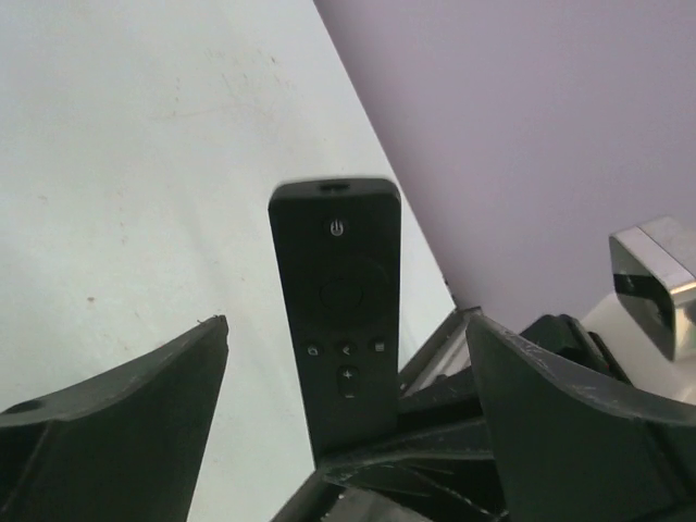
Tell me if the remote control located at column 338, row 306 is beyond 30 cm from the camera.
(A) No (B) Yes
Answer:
(A)
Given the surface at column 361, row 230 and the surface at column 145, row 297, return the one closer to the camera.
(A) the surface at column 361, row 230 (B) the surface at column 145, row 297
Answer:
(A)
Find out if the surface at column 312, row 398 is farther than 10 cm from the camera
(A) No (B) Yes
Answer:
(B)
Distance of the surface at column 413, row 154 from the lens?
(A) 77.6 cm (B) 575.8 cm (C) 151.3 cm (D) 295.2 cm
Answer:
(A)
